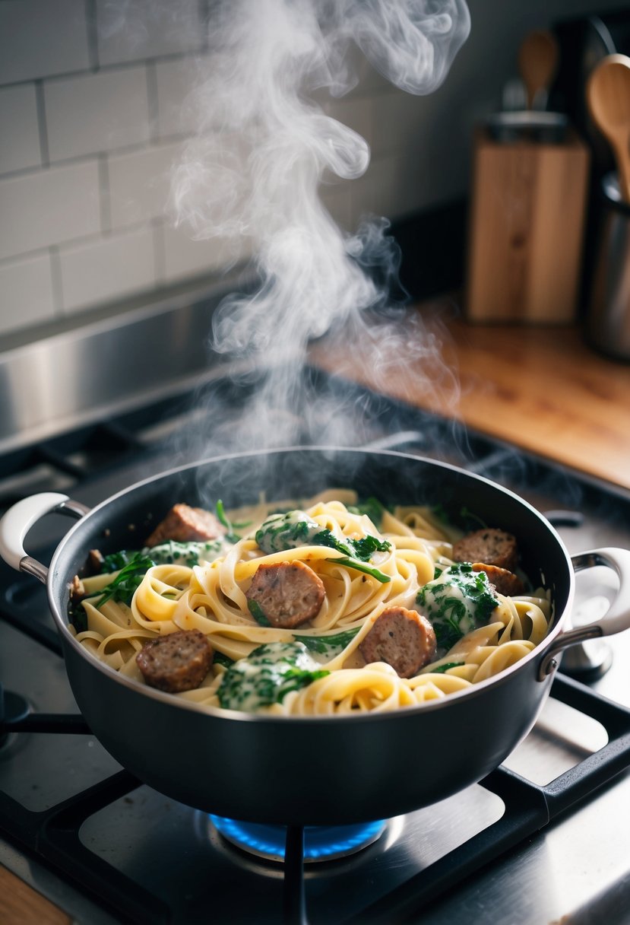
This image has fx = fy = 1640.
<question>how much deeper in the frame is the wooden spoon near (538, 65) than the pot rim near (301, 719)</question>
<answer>about 0.849 meters</answer>
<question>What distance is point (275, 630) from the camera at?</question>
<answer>about 1.102 meters</answer>
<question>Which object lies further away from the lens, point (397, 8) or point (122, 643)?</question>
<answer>point (397, 8)</answer>
